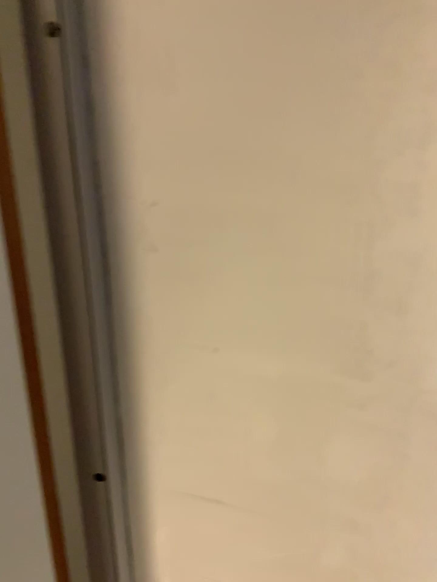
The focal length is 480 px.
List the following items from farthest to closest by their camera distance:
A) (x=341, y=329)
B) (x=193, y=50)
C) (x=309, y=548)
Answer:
(x=309, y=548)
(x=341, y=329)
(x=193, y=50)

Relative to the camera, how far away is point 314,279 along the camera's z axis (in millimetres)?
548

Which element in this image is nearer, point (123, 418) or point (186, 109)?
point (186, 109)

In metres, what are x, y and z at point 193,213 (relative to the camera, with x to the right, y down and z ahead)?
(-0.03, -0.08, 0.55)

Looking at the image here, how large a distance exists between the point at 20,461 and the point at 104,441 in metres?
0.11

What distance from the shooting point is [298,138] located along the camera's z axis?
51 centimetres

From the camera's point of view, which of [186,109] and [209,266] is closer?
[186,109]

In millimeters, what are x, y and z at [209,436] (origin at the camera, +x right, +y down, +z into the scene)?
(-11, 199, 634)

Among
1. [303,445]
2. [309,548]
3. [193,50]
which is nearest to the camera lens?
[193,50]

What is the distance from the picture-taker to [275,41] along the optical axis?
48cm

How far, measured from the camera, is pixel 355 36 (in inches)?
18.5

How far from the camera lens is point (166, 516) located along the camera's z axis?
2.24 ft

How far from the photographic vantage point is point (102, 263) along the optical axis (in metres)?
0.58

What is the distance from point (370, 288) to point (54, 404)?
585 mm

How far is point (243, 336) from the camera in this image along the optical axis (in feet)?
1.92

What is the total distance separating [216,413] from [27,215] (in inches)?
16.0

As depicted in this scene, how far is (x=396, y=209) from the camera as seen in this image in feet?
1.67

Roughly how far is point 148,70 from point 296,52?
0.51 feet

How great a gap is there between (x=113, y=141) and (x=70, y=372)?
0.28 metres

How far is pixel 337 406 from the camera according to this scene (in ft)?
1.93

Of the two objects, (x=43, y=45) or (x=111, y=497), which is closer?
(x=43, y=45)

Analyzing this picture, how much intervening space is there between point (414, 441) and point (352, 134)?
1.20 feet

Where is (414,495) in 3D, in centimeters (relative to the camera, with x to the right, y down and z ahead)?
(24, 26, 60)
